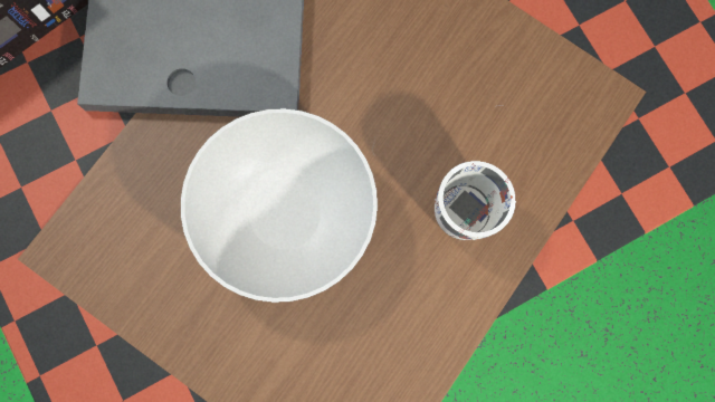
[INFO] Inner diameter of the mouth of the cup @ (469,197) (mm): 54
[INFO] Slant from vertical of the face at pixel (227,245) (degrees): 44
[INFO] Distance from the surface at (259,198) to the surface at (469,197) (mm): 185
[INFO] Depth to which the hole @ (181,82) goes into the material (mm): 6
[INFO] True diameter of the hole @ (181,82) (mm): 25
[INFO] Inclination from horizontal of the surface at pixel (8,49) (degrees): 90
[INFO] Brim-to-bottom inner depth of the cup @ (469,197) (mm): 59
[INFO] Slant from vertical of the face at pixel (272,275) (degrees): 44
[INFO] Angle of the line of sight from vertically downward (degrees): 10
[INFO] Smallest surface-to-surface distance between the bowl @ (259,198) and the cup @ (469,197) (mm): 49
